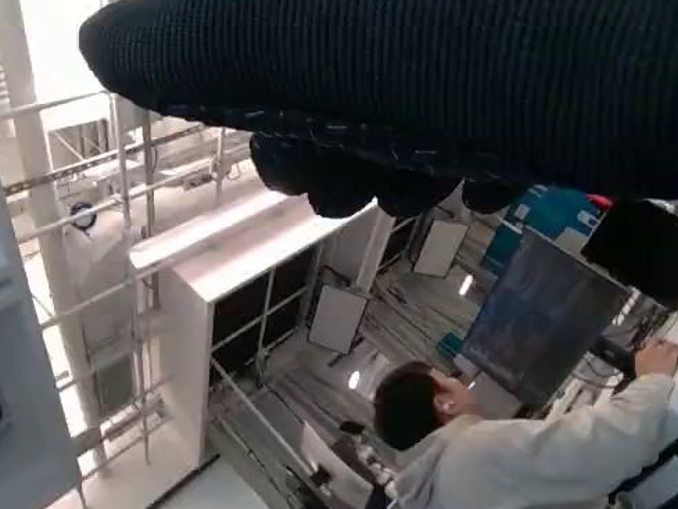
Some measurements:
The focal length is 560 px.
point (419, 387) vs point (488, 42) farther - Point (419, 387)
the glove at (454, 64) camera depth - 6.5cm
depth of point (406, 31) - 6.6cm
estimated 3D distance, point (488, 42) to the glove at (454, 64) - 0.4cm
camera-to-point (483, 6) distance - 6.2cm
